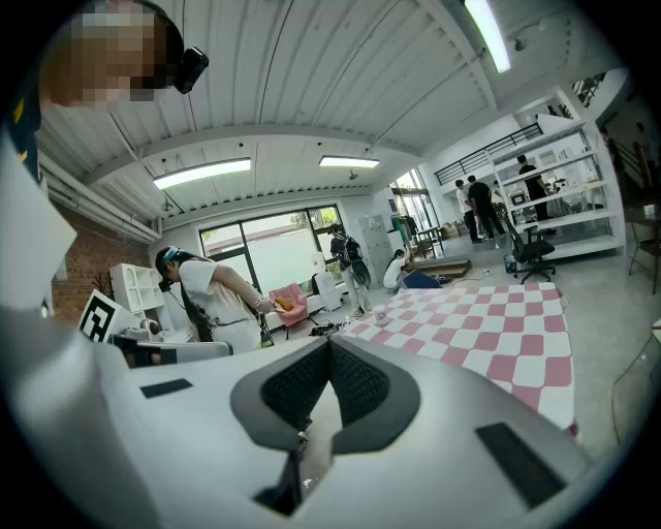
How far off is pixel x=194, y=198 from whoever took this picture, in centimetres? 222.7
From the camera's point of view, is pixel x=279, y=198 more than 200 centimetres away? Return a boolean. True
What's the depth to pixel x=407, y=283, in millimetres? 1092
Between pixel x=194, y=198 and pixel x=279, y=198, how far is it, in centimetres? 176.6
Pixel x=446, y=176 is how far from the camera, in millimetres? 5510
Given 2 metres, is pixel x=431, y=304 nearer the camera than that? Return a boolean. True
